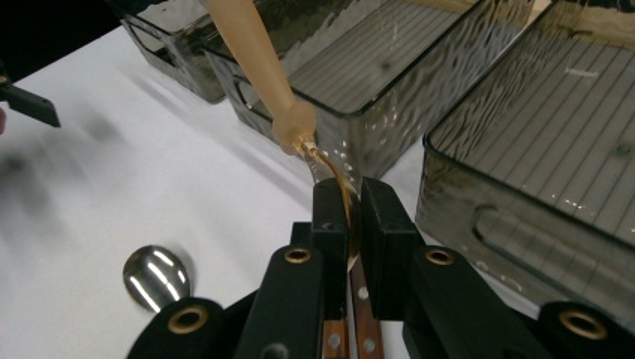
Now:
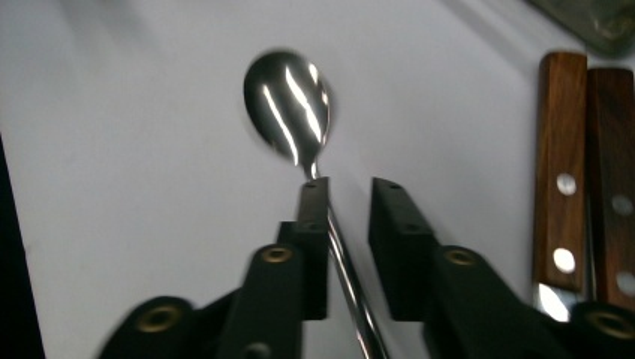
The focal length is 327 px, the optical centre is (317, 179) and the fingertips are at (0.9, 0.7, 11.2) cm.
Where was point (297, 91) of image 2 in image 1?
[158, 274]
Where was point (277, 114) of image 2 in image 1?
[144, 293]
